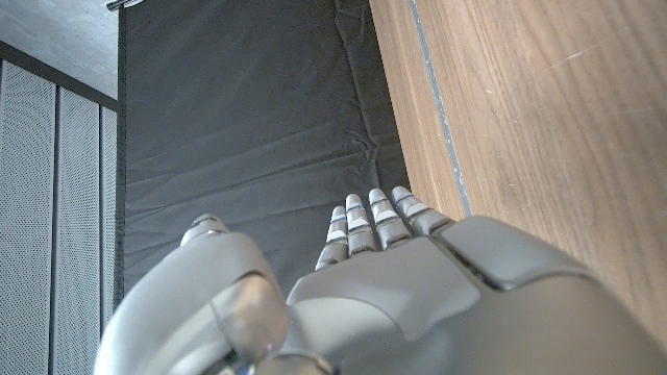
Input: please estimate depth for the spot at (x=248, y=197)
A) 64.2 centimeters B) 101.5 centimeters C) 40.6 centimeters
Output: A) 64.2 centimeters
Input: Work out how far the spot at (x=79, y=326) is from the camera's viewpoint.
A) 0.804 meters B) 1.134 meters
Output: B) 1.134 meters
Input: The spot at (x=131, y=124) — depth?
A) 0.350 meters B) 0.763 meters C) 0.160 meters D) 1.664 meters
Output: B) 0.763 meters
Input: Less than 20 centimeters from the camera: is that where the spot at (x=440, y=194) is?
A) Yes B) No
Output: B) No
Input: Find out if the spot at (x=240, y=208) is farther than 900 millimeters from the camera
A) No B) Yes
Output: A) No
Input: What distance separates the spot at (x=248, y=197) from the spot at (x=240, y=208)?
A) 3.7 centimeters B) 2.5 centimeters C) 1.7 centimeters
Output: A) 3.7 centimeters
